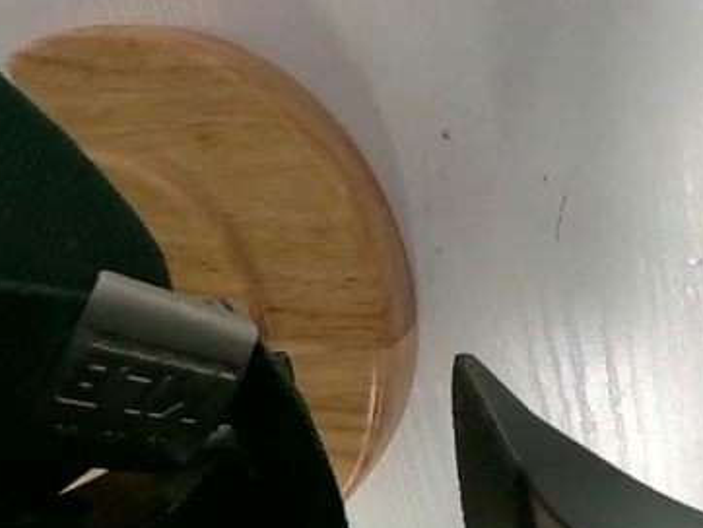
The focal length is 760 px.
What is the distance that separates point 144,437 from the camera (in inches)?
3.27

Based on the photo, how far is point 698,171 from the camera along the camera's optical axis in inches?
6.53

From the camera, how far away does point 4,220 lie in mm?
75

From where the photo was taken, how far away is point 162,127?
195mm

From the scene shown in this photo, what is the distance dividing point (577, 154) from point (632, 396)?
62 millimetres

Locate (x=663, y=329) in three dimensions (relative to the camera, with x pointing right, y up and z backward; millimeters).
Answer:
(74, -16, -178)

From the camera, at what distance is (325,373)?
0.634 ft

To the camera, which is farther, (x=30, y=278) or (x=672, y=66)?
(x=672, y=66)

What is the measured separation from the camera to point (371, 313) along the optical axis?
186 mm

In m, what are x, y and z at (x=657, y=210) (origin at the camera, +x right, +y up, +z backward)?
(0.070, 0.012, -0.171)

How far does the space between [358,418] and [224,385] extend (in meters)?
0.114

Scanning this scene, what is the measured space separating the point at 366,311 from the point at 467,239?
3.2cm

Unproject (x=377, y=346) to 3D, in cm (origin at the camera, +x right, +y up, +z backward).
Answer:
(0.7, -2.0, -18.8)

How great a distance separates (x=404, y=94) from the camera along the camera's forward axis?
18.9 centimetres

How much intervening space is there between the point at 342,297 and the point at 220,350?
105mm

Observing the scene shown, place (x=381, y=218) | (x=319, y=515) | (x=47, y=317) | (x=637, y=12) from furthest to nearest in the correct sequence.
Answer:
1. (x=381, y=218)
2. (x=637, y=12)
3. (x=319, y=515)
4. (x=47, y=317)

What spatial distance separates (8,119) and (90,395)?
0.029 metres

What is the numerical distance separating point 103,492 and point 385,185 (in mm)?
128

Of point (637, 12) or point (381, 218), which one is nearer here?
point (637, 12)

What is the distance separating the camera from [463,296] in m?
0.196

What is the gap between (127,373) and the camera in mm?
79

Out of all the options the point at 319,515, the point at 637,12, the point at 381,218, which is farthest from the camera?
the point at 381,218

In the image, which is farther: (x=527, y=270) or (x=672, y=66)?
(x=527, y=270)
